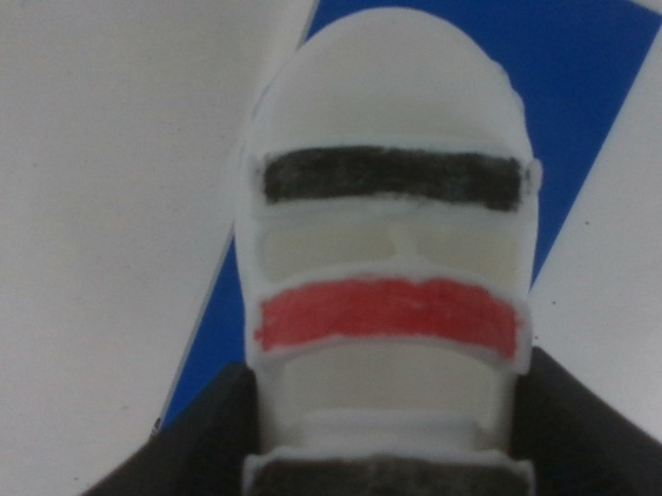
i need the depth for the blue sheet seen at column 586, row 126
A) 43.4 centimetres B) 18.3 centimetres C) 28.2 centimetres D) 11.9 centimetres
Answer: B
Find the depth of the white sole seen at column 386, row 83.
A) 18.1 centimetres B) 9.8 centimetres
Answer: B
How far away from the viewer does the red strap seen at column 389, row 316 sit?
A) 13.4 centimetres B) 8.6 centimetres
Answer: B
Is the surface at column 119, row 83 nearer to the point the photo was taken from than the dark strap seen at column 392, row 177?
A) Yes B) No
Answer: B
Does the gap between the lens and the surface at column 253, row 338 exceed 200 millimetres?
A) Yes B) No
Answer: B
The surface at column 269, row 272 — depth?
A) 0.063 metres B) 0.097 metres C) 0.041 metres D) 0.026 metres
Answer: B
